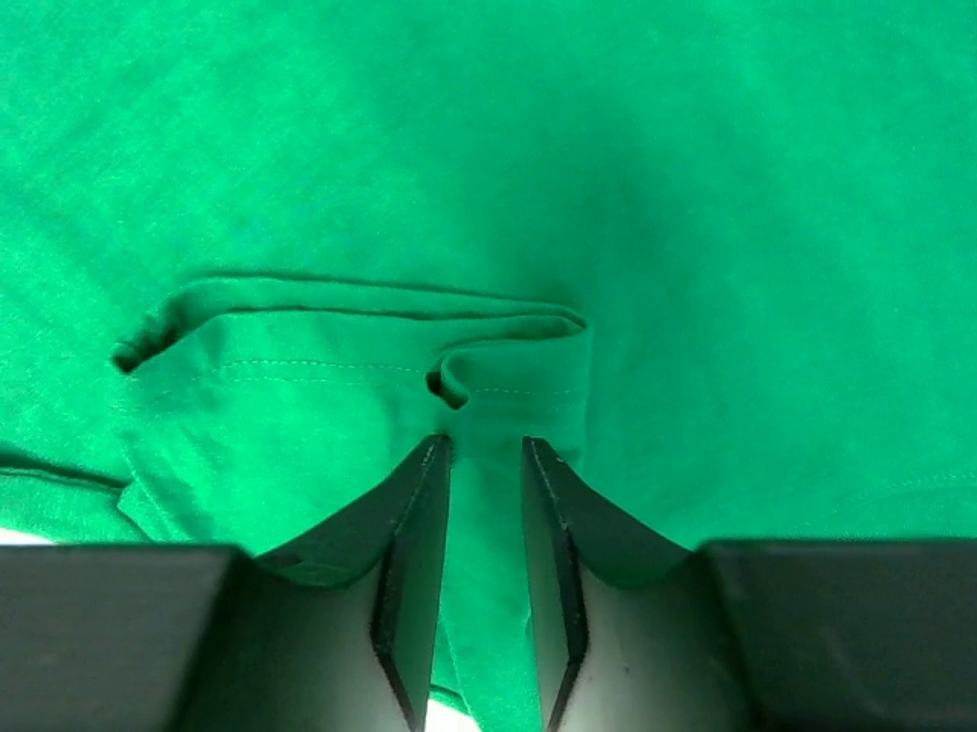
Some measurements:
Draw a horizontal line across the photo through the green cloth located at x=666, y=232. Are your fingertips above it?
no

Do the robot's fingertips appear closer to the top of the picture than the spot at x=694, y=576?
yes

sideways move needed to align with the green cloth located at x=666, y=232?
right 4.3 cm

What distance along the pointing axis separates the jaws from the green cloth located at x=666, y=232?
3.5 cm

